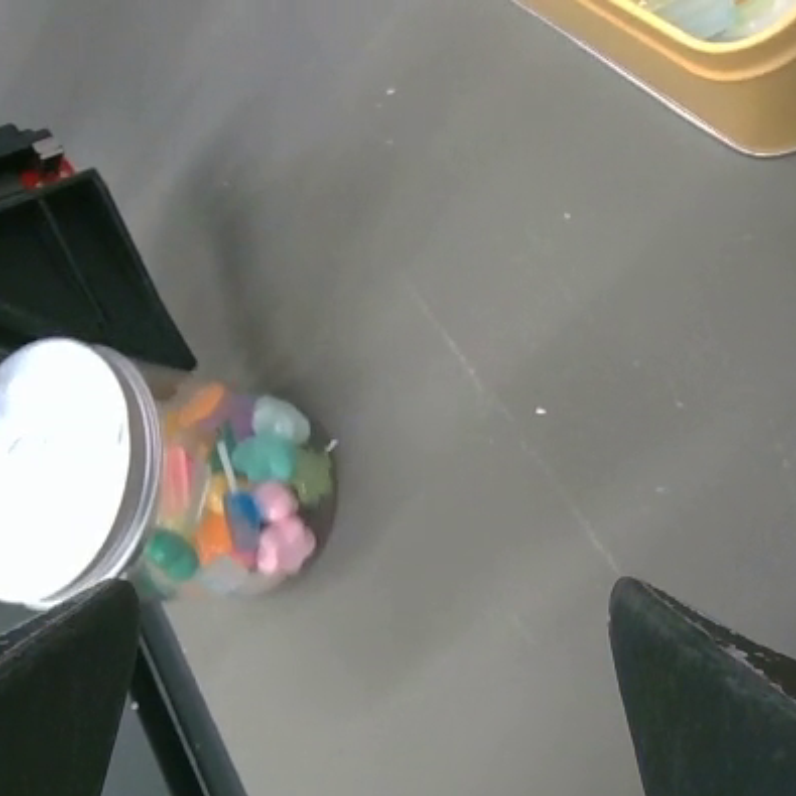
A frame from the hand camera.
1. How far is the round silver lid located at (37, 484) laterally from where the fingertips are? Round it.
11 cm left to line up with the round silver lid located at (37, 484).
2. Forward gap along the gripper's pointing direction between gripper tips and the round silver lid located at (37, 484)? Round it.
Roughly 8 cm ahead of the tips.
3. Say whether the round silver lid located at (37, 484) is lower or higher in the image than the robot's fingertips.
The round silver lid located at (37, 484) is higher in the image.
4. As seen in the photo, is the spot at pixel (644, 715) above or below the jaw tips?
The spot at pixel (644, 715) appears below the jaw tips in the photo.
